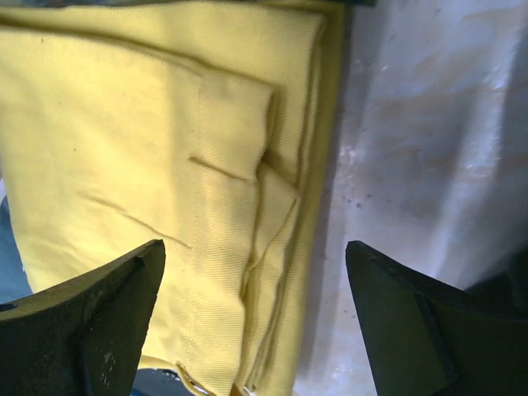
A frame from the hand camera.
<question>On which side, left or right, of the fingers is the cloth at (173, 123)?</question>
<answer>Left</answer>
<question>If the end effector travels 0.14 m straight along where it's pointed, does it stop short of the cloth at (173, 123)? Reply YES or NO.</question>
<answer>NO</answer>
